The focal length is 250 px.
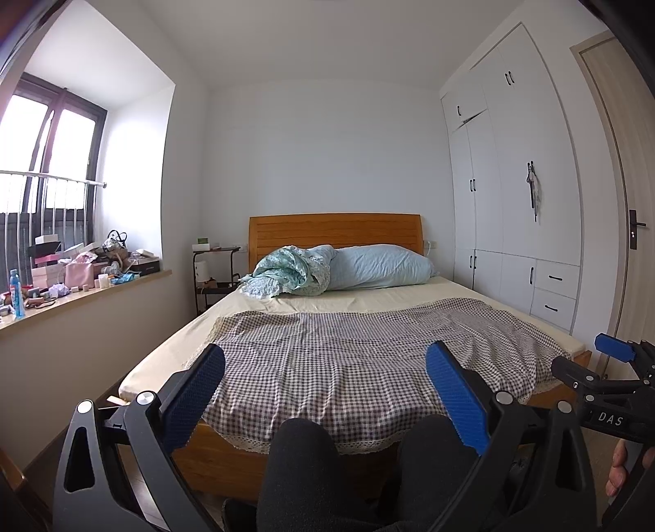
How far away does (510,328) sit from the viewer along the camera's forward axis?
0.853 meters

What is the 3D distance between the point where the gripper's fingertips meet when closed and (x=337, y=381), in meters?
0.539

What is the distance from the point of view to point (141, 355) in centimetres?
133.3

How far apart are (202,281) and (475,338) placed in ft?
6.886

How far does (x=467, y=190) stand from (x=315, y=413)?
2.459 meters

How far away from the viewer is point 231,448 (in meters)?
0.463

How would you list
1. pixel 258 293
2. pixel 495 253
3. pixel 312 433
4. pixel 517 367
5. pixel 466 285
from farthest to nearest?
1. pixel 466 285
2. pixel 495 253
3. pixel 258 293
4. pixel 517 367
5. pixel 312 433

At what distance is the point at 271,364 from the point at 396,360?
15.40 inches

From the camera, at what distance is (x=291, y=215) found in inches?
93.03

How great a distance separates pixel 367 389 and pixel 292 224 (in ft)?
6.503

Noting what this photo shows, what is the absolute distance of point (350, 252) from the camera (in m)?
1.902

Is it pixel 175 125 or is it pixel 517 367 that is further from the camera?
pixel 175 125

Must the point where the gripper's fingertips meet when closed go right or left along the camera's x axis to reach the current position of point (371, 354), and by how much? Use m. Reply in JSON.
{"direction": "right", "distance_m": 0.158}

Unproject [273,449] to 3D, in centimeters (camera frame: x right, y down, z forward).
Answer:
(-8.9, 31.0, 36.5)

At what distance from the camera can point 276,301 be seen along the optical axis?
147.8cm

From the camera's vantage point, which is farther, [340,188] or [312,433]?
[340,188]

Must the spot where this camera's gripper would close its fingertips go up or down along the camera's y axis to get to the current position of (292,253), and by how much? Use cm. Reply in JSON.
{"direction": "up", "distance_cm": 17.6}

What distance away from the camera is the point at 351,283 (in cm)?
174.5

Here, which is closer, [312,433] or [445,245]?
[312,433]

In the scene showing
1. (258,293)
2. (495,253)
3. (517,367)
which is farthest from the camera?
(495,253)

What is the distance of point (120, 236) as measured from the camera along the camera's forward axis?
1573 mm

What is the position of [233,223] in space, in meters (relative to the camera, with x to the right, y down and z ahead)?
(-0.904, -0.523, 2.396)

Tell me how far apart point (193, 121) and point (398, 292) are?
8.107 feet

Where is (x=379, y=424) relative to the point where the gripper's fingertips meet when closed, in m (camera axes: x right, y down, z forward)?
(0.123, 0.295, 0.349)

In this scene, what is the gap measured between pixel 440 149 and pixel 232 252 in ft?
7.937

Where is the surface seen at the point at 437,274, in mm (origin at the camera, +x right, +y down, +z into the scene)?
(981, -7, 2035)

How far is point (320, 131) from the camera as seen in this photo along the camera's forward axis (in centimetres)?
229.6
